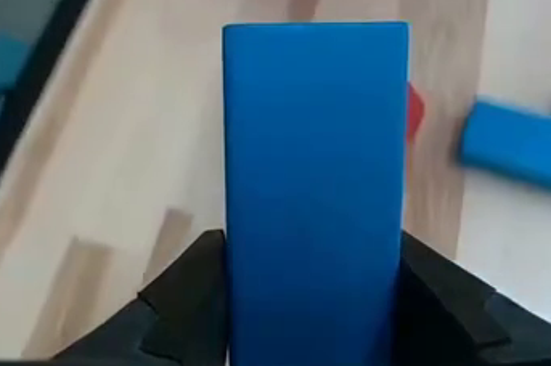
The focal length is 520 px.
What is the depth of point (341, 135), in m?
0.083
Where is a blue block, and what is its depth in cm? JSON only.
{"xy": [314, 74], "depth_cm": 8.2}
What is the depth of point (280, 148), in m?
0.084
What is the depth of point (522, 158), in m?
0.223
